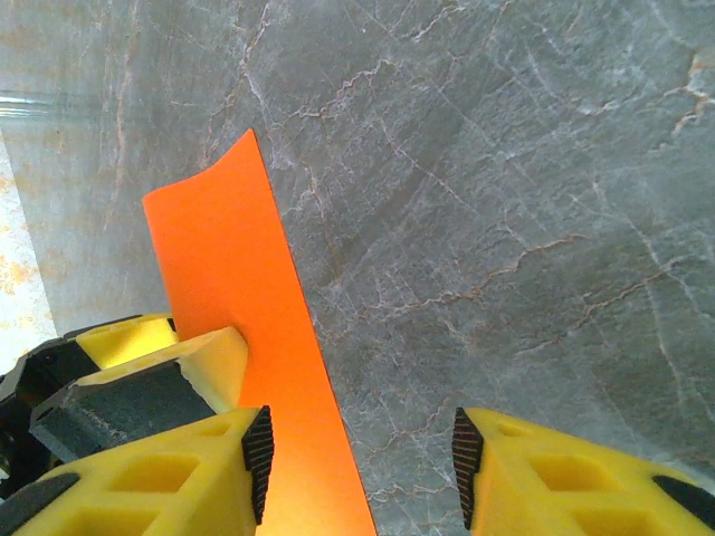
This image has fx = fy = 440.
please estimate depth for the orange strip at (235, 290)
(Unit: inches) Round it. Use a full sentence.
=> The scene depth at the orange strip at (235, 290) is 8in.
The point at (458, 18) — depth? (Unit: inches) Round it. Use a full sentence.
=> Seen from the camera, the point at (458, 18) lies at a depth of 4in.
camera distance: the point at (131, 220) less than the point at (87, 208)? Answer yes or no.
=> yes
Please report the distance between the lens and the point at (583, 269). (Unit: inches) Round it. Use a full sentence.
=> Along the camera's viewing axis, the point at (583, 269) is 4in out.
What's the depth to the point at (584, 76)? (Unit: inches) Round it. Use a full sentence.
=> Seen from the camera, the point at (584, 76) lies at a depth of 3in.
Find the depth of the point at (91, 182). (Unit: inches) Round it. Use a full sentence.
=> The z-distance from the camera to the point at (91, 182) is 14in.
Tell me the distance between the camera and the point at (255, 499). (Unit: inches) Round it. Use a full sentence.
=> Along the camera's viewing axis, the point at (255, 499) is 3in out.
